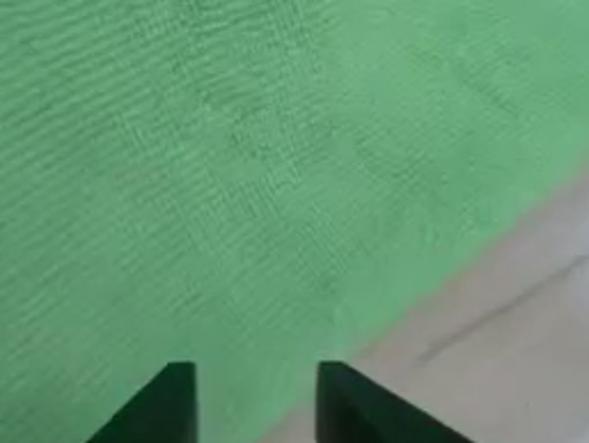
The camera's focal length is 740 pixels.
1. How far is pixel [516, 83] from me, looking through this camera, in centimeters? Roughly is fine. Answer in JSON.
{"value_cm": 22}
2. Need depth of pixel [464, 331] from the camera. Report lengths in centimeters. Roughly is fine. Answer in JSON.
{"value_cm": 22}
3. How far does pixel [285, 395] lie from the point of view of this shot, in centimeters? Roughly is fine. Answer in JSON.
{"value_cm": 18}
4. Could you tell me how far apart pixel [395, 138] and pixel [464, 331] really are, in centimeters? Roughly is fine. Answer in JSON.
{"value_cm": 7}
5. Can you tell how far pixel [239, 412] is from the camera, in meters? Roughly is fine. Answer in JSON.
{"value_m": 0.17}
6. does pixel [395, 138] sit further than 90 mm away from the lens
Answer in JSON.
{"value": true}
